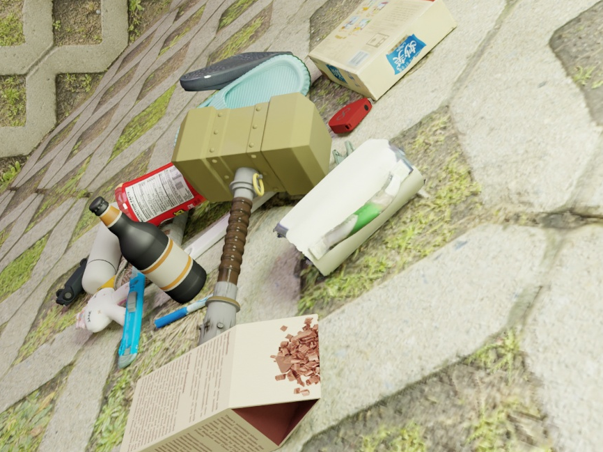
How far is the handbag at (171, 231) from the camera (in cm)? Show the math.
Edge pixels: (115, 283), (190, 214)
True size across the view ≈ 16.4 cm
Apparent size = √((190 − 115)² + (283 − 214)²) = 102 px
Focal length ≈ 640 px
Distance = focal length × true size / apparent size = 640 × 16.4 / 102 = 102.9 cm
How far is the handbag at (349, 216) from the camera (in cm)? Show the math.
Edge pixels: (298, 251), (403, 153)
True size across the view ≈ 14.5 cm
Apparent size = √((403 − 298)² + (251 − 153)²) = 144 px
Distance = focal length × true size / apparent size = 640 × 14.5 / 144 = 64.4 cm
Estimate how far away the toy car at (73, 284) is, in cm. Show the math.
Edge pixels: (87, 259), (55, 300)
True size across the view ≈ 9.4 cm
Apparent size = √((87 − 55)² + (300 − 259)²) = 52 px
Distance = focal length × true size / apparent size = 640 × 9.4 / 52 = 115.7 cm
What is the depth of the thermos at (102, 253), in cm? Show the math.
Edge pixels: (106, 226), (89, 293)
True size across the view ≈ 12.4 cm
Apparent size = √((106 − 89)² + (293 − 226)²) = 69 px
Distance = focal length × true size / apparent size = 640 × 12.4 / 69 = 115.0 cm
